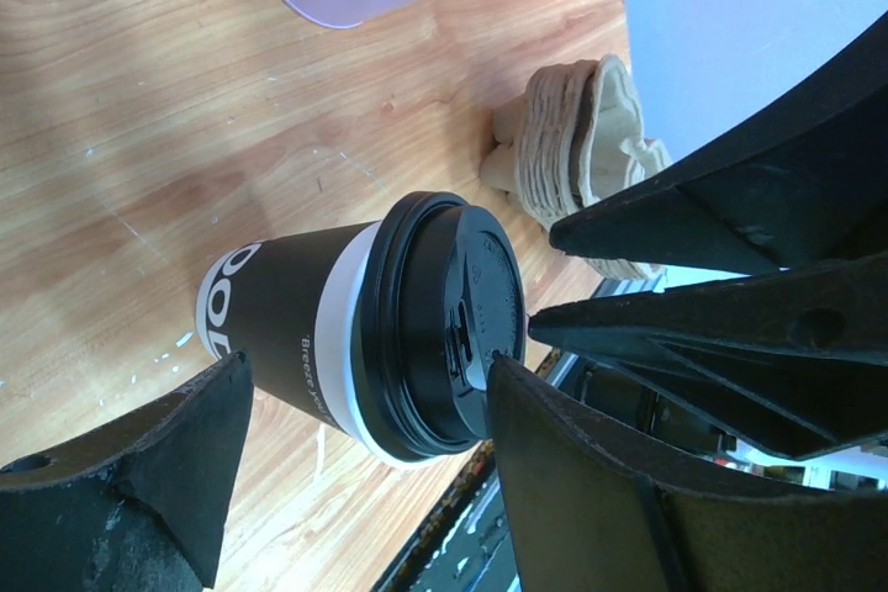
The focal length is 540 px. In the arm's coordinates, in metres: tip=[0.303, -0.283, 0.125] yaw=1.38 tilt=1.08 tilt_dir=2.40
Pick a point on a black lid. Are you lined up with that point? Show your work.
Black lid: pixel (443, 301)
Spot straight below the gripper: (354, 360)
Gap right in the picture ≈ 0.015 m
Gap up in the picture ≈ 0.018 m
Picture right, in the arm's axes = (cos(yaw), sin(yaw)) = (cos(1.38), sin(1.38)) = (0.190, 0.982)
Picture up, in the arm's axes = (-sin(yaw), cos(yaw)) = (-0.982, 0.190)
Move = gap right · picture right + gap up · picture up = 0.015 · (0.190, 0.982) + 0.018 · (-0.982, 0.190) = (-0.015, 0.018) m
New position = tip + move = (0.303, -0.283) + (-0.015, 0.018) = (0.288, -0.265) m
Length of the move = √((-0.015)² + 0.018²) = 0.023 m
Lined up (within 0.02 m)? 0.023 ≥ 0.02, so no
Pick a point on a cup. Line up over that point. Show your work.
Cup: pixel (370, 311)
Spot straight below the gripper: (354, 360)
Gap right in the picture ≈ 0.002 m
Gap up in the picture ≈ 0.015 m
Picture right, in the arm's axes = (cos(yaw), sin(yaw)) = (cos(1.38), sin(1.38)) = (0.190, 0.982)
Picture up, in the arm's axes = (-sin(yaw), cos(yaw)) = (-0.982, 0.190)
Move = gap right · picture right + gap up · picture up = 0.002 · (0.190, 0.982) + 0.015 · (-0.982, 0.190) = (-0.014, 0.005) m
New position = tip + move = (0.303, -0.283) + (-0.014, 0.005) = (0.289, -0.278) m
Length of the move = √((-0.014)² + 0.005²) = 0.015 m
Already lined up (within 0.02 m)? 0.015 < 0.02, so yes
